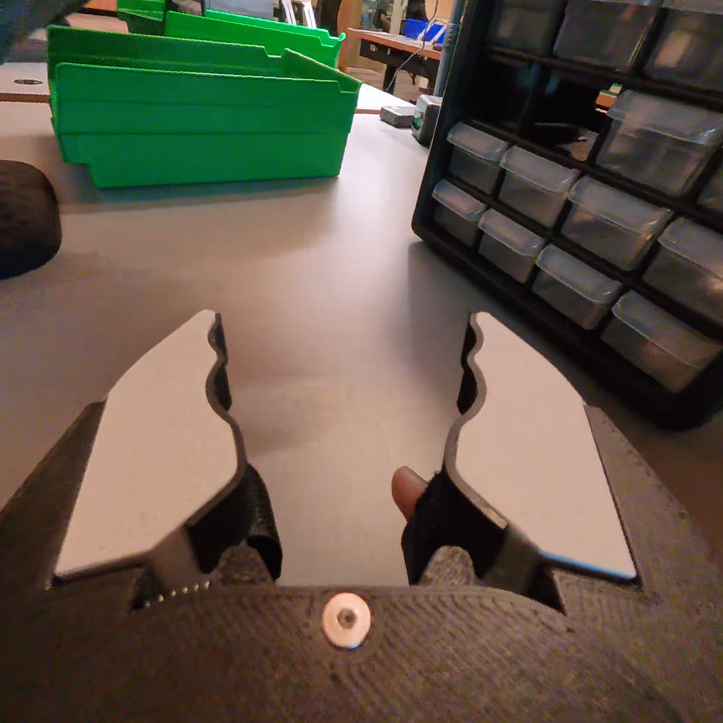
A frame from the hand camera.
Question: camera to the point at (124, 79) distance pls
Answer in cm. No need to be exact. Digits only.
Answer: 31

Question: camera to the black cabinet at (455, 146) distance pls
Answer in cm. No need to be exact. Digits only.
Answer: 33

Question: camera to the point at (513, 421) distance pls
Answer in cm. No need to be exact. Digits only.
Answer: 9

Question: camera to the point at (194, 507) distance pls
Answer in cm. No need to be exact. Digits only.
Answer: 7

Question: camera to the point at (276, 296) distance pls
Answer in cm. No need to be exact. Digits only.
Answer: 29

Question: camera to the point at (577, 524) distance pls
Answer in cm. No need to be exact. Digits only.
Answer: 7

